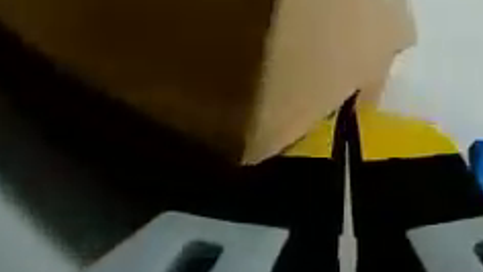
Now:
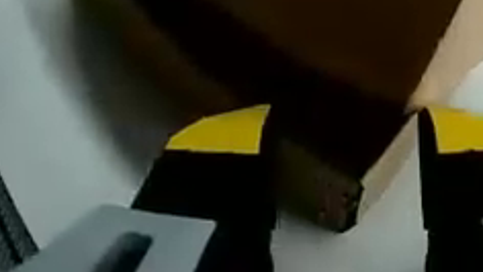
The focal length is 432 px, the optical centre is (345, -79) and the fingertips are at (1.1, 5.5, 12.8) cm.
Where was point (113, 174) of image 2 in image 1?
[60, 261]
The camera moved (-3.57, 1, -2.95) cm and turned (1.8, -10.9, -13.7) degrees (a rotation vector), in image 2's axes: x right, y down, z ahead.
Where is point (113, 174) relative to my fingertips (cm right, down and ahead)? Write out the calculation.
In image 1: (60, 261)
Lens distortion: too large to triangulate
Depth ≈ 19.2 cm
Right of the camera ≈ -13.5 cm
Down from the camera ≈ 14.8 cm
From the fingertips = (right, down, depth) − fingertips = (-13.5, 14.8, 19.2) − (1.1, 5.5, 12.8) = (-14.6, 9.3, 6.4) cm
Between the fingers? no
